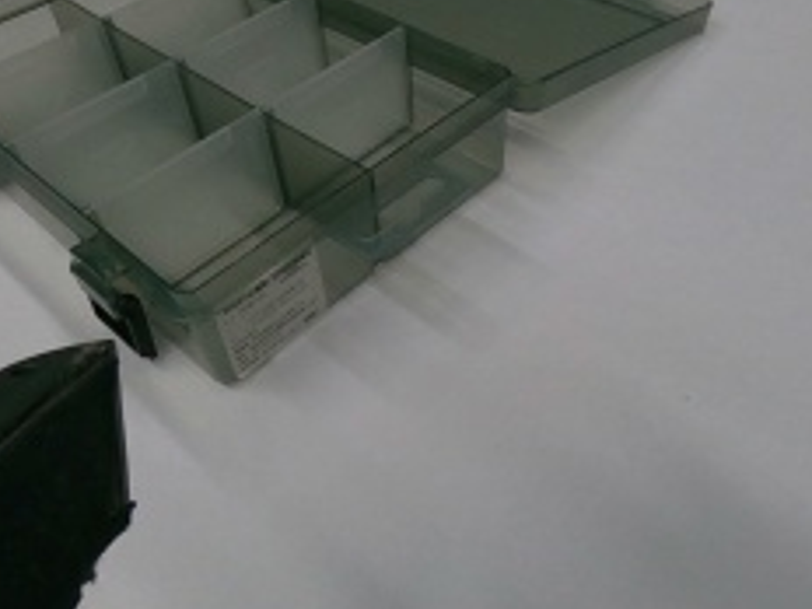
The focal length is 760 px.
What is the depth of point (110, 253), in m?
0.210
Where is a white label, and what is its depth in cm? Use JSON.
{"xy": [281, 299], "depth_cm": 21.3}
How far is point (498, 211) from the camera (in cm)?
26.3
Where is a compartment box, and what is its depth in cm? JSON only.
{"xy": [222, 145], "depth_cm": 23.3}
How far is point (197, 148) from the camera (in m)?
0.226
